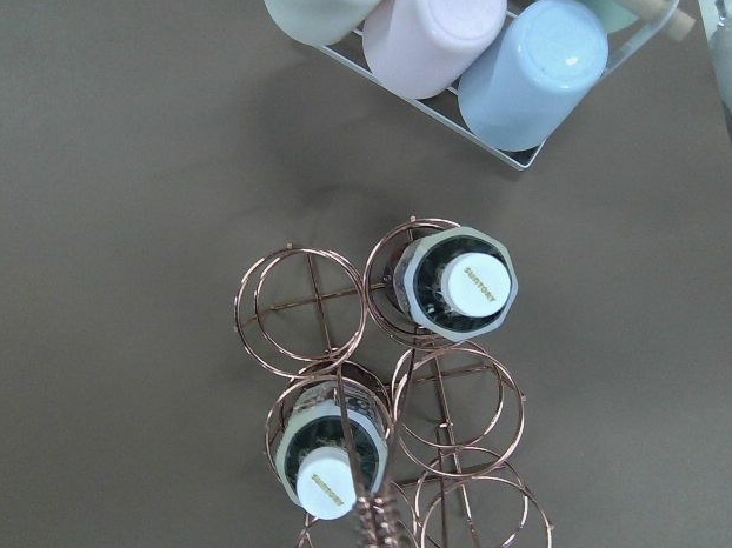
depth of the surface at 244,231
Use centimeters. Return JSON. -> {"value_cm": 48}
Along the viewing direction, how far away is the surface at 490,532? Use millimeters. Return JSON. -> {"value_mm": 482}
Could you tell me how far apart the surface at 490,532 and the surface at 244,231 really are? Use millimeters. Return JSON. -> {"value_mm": 343}
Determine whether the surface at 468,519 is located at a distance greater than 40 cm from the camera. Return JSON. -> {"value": true}
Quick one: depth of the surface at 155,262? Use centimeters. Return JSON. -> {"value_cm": 48}
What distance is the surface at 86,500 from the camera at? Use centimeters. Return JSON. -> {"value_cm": 48}
